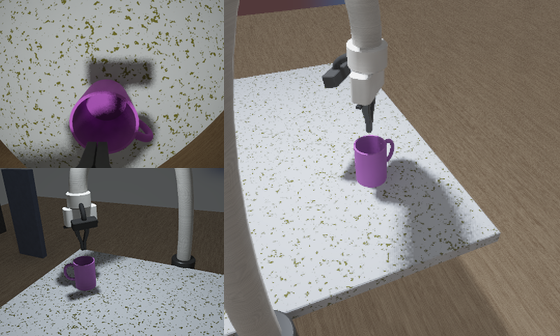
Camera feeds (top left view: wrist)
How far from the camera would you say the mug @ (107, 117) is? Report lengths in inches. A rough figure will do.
9in
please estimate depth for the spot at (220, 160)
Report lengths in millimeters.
1343mm
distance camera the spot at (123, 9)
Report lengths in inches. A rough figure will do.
8in
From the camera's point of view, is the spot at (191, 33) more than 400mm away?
nope
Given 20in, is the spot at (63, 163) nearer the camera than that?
yep
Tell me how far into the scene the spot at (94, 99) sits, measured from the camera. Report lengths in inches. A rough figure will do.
9in
